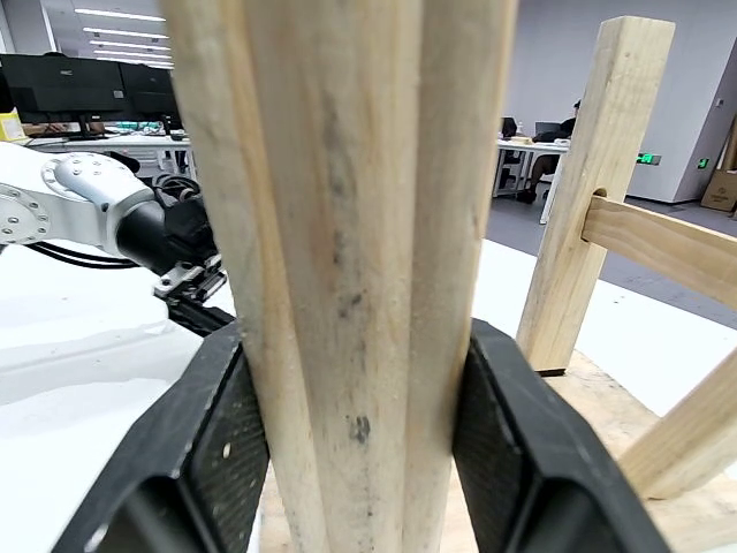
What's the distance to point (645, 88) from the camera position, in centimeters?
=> It's 21.3 centimeters away.
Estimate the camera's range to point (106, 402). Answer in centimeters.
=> Estimated at 27.7 centimeters.
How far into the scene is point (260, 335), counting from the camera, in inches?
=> It's about 2.6 inches away.
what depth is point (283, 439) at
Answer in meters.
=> Close to 0.078 meters.
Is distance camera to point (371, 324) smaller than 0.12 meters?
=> yes
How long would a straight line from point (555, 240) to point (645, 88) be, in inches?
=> About 4.0 inches apart.
